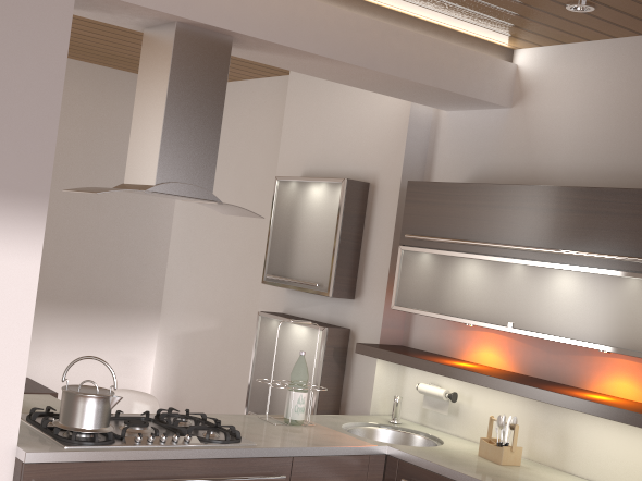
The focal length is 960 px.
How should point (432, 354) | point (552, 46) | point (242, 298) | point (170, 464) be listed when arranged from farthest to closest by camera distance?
1. point (242, 298)
2. point (432, 354)
3. point (552, 46)
4. point (170, 464)

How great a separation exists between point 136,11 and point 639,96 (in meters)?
2.02

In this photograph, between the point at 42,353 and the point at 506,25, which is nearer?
the point at 506,25

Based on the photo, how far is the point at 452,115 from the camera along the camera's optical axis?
476 cm

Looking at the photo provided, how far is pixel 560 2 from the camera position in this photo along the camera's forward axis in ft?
12.0

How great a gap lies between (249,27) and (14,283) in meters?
1.28

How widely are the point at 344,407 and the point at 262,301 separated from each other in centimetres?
93

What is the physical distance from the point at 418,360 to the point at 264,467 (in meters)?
0.98

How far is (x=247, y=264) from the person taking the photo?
5.98 m

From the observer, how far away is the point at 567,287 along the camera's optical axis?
3.75m

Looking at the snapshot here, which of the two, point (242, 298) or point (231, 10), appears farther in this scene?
point (242, 298)

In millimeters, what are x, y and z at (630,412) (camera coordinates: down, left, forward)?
(610, -1090, 3499)

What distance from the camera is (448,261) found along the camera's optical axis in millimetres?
4244

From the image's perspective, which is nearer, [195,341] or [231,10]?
[231,10]

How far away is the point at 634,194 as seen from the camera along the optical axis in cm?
357

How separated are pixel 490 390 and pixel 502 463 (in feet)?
1.52

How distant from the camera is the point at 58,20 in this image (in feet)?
10.2

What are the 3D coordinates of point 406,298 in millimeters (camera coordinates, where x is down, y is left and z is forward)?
(264, -385, 4420)

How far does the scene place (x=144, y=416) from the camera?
12.7 ft

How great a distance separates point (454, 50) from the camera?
4.22 m

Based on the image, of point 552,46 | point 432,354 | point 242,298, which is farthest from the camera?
point 242,298

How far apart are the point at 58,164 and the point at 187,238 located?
1008 mm

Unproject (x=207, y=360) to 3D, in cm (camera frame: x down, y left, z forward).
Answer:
(78, 74, 622)
